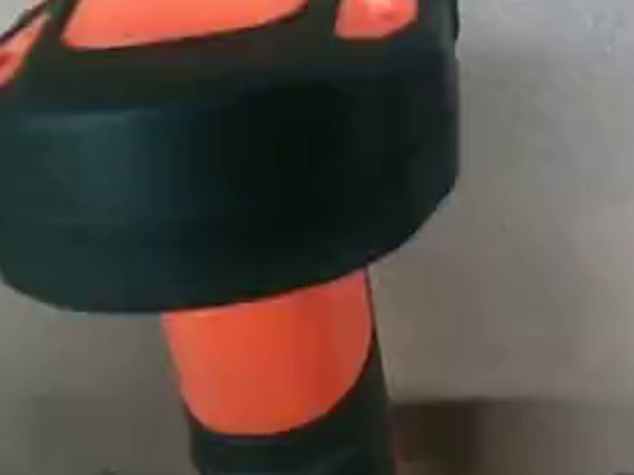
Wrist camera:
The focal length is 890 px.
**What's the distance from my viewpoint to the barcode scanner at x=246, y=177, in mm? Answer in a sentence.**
The depth of the barcode scanner at x=246, y=177 is 105 mm.

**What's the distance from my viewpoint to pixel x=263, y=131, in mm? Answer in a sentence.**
The depth of pixel x=263, y=131 is 103 mm.

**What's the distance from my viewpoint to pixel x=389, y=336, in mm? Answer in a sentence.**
The depth of pixel x=389, y=336 is 208 mm.

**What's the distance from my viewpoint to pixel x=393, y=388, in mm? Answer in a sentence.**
The depth of pixel x=393, y=388 is 211 mm.

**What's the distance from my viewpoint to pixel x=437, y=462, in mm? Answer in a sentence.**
The depth of pixel x=437, y=462 is 214 mm.

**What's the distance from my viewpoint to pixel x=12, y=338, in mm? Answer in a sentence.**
The depth of pixel x=12, y=338 is 221 mm.

